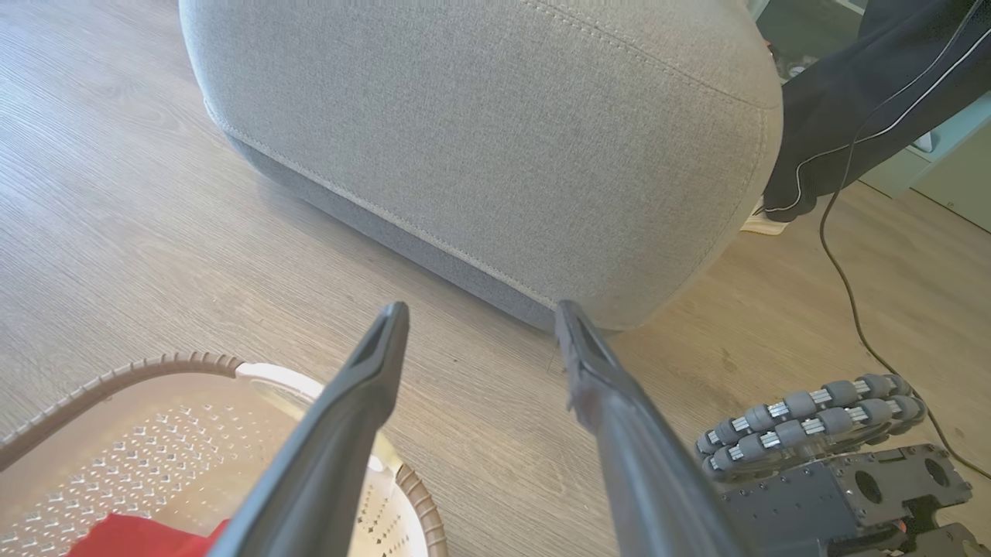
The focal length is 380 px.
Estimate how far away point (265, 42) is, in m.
0.329
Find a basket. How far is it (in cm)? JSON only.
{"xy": [152, 447], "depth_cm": 24.1}
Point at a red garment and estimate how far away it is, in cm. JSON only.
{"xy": [125, 536], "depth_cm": 23.3}
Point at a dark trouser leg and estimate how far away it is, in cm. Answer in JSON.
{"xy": [834, 93], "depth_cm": 63.7}
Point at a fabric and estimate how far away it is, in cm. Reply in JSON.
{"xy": [548, 134], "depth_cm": 27.6}
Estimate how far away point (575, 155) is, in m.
0.277
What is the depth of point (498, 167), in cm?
30.6
